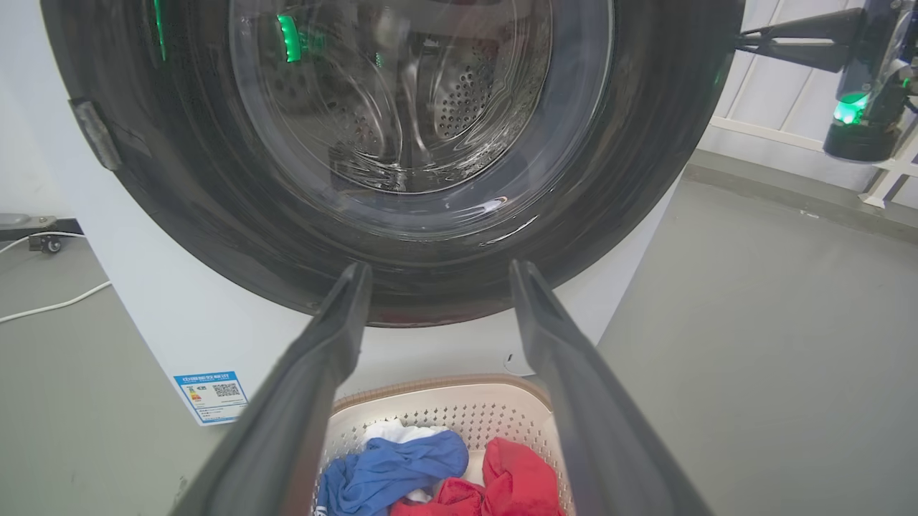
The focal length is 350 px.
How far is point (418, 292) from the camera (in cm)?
36.5
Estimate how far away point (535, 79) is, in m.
0.354
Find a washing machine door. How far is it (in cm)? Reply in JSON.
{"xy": [215, 216], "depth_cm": 27.8}
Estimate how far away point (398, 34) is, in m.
0.307
